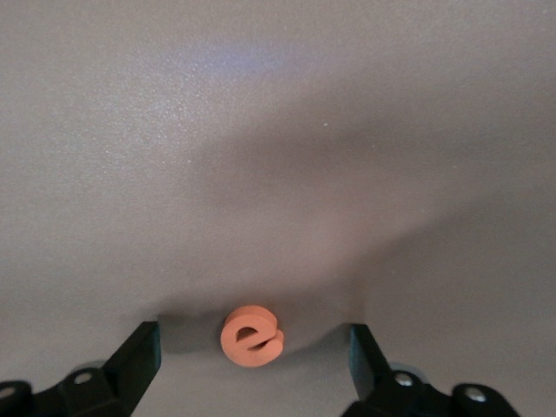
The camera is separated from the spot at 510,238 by 13.7 cm.
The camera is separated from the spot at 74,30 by 12.5 cm.
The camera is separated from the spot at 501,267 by 13.9 cm.
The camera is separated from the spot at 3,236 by 14.4 cm.
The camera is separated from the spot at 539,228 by 13.5 cm.
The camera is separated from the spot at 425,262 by 14.0 cm.
